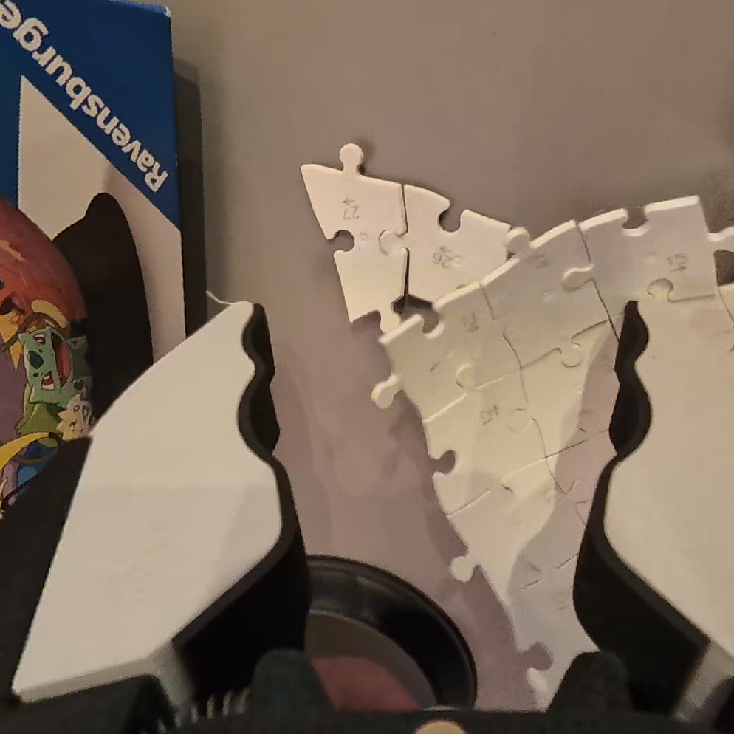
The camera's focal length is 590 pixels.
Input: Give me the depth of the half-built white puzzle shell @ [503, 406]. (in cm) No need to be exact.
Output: 14 cm.
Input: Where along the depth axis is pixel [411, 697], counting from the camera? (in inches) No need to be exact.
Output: 8 in.
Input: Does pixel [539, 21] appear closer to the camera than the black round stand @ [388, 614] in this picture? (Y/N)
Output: Y.
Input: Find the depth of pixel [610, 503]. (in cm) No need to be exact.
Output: 7 cm.
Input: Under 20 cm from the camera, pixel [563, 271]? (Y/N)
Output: Y.
